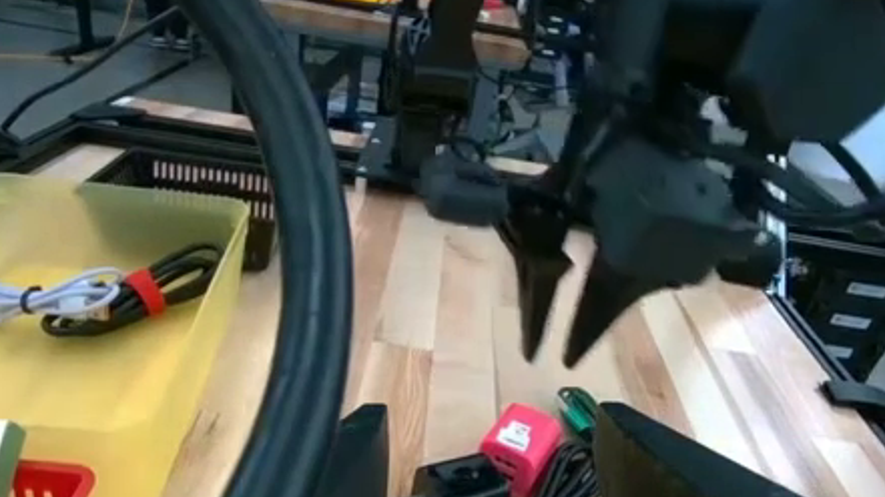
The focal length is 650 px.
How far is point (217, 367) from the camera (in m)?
0.413
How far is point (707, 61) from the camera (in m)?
0.233
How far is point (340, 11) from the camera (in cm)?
191.1
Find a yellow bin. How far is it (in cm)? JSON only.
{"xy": [99, 393], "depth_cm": 37.2}
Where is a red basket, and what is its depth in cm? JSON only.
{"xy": [49, 485], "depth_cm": 24.9}
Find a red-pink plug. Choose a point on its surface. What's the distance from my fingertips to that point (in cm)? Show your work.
Where the fingertips would meet: at (500, 434), depth: about 11.0 cm
Red-pink plug: at (522, 441), depth: about 34.7 cm
Ahead = object depth - fingertip depth = 34.7 - 11.0 = 23.7 cm
Right of the fingertips: about 3.4 cm
Down from the fingertips: about 4.5 cm
Total distance = sqrt(ahead^2 + right^2 + down^2) = sqrt(23.7^2 + 3.4^2 + 4.5^2) = 24.4 cm
